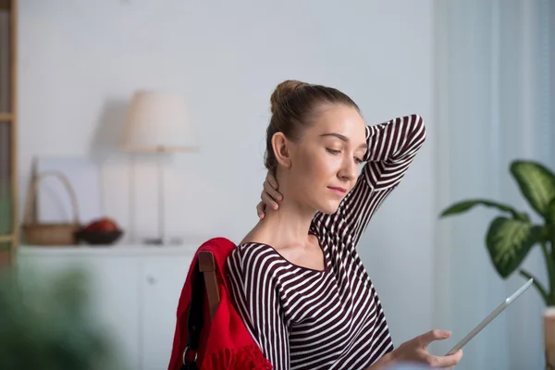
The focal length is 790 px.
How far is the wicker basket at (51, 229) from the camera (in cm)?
390.6
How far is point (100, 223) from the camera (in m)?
3.90
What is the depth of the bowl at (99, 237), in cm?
388.3
